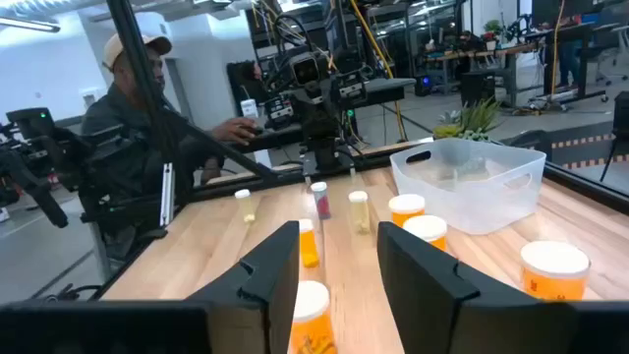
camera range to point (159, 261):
52.6 cm
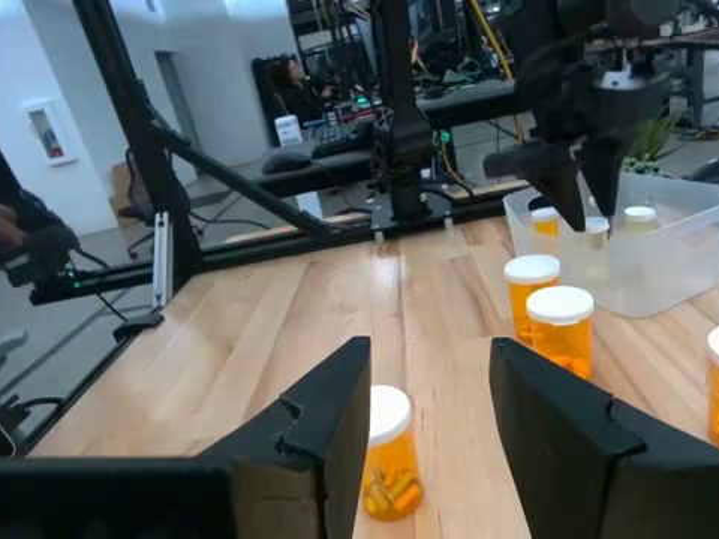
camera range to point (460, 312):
48.6 cm
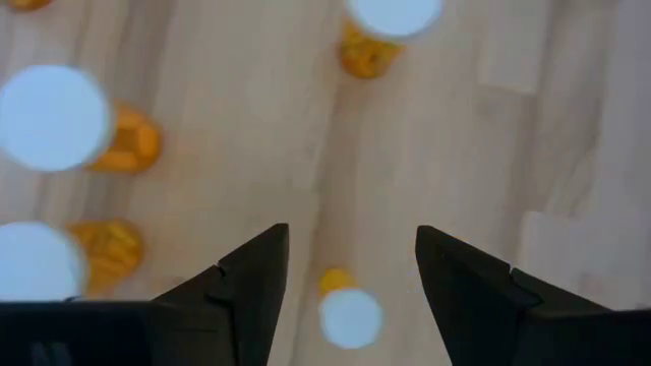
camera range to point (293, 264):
20.9 cm
